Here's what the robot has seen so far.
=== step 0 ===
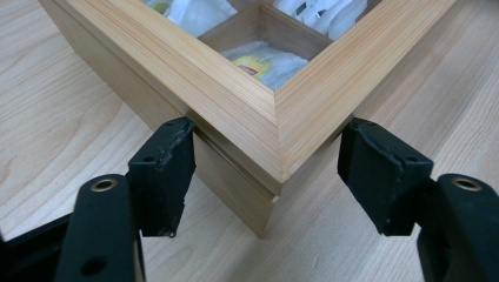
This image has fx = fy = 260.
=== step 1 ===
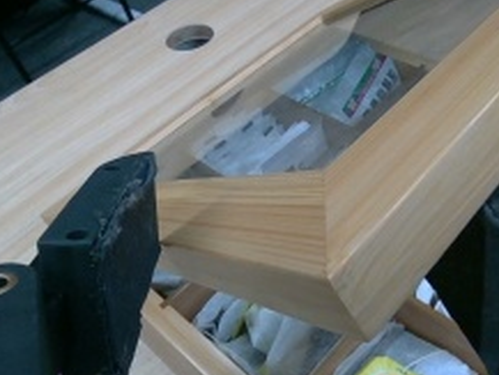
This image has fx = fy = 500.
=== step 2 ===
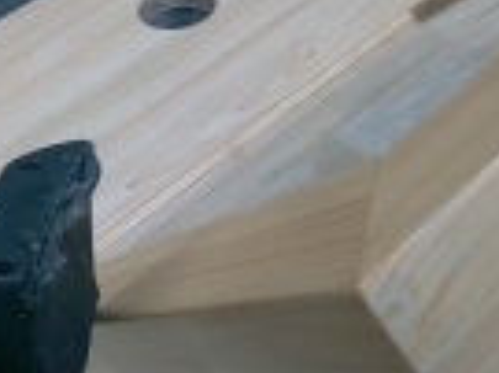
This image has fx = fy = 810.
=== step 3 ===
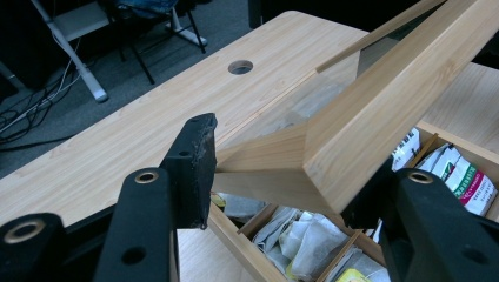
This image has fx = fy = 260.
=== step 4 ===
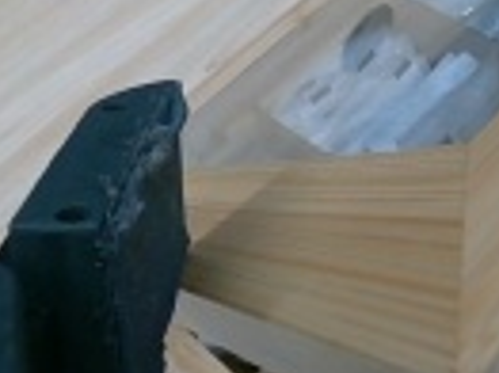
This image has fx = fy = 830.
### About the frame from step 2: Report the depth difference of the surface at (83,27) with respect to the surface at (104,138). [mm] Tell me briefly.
Around 72 mm deeper.

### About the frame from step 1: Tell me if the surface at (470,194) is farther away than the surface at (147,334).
No

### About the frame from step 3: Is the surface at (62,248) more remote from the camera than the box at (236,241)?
No

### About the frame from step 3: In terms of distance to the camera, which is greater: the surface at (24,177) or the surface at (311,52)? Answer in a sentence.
The surface at (311,52) is the farther one.

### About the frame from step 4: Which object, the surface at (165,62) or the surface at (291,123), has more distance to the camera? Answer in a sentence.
The surface at (165,62) is farther.

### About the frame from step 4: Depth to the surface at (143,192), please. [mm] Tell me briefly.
Roughly 90 mm.

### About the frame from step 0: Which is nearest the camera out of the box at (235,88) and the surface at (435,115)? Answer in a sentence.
The box at (235,88) is in front.

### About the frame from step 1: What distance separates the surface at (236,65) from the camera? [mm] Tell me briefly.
470 mm from the camera.

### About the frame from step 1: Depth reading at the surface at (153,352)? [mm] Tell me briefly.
Approximately 284 mm.

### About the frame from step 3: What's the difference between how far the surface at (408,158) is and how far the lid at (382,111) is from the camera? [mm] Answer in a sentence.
It's 188 mm farther away.

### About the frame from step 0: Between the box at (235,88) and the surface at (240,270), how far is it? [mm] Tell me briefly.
Just about 105 mm.

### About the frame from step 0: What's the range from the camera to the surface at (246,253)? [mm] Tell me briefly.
Roughly 145 mm from the viewpoint.

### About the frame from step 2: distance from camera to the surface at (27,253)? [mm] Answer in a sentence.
It's 84 mm away.

